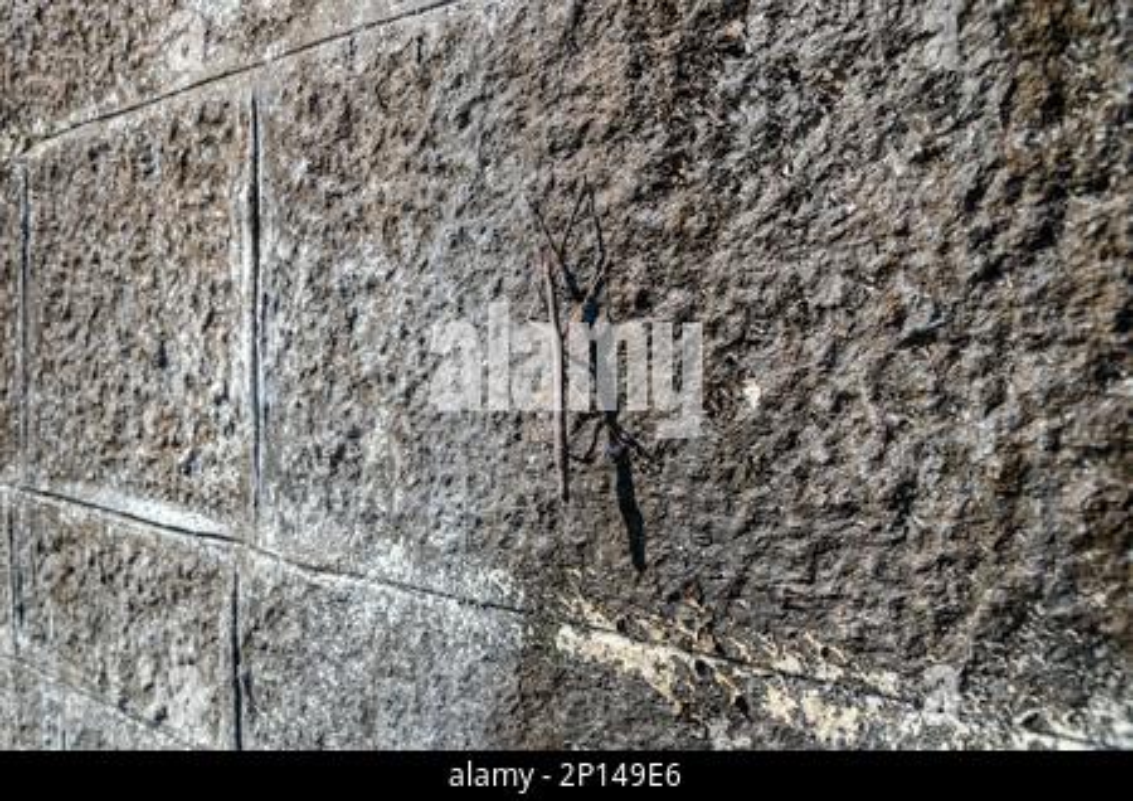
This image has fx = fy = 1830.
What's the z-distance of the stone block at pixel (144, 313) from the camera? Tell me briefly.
Approximately 91.9 cm.
